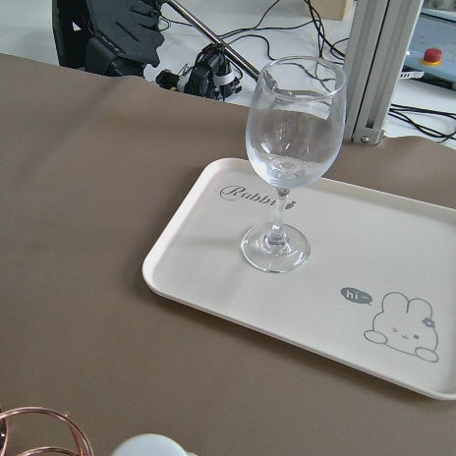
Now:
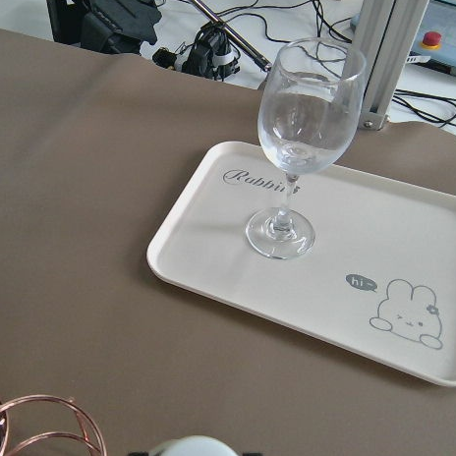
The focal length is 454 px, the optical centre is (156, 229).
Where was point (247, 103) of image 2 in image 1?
[245, 121]
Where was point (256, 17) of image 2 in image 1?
[259, 38]
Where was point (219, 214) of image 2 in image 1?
[216, 229]
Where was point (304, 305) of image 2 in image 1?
[298, 318]
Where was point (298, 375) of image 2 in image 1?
[291, 389]
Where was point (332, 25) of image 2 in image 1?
[334, 44]
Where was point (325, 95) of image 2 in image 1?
[309, 110]
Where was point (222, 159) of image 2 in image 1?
[219, 176]
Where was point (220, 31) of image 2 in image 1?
[220, 53]
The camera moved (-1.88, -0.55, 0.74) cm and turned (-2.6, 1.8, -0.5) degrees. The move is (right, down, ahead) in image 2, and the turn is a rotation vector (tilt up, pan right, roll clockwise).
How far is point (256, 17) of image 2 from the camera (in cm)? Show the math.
In image 1: (259, 38)
Lens distortion: small
Without the rotation = (259, 38) rotated by (2.6, -1.8, 0.5) degrees = (248, 16)
Shift in x = 248 - 256 = -8 px, too small to triangulate
Estimated depth ≈ 102.6 cm
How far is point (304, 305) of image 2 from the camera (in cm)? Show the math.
In image 1: (298, 318)
Lens distortion: small
Without the rotation = (298, 318) rotated by (2.6, -1.8, 0.5) degrees = (281, 297)
Shift in x = 281 - 304 = -23 px
Pixels from centre = 281 - 156 = 125 px
Depth = (focal length * move right - pixels from centre * move ahead) / shift = (454 * (-1.88) - 125 * 0.74) / (-23) = (-853.52 - 92.5) / (-23) = -946.02 / (-23) = 41.1 cm
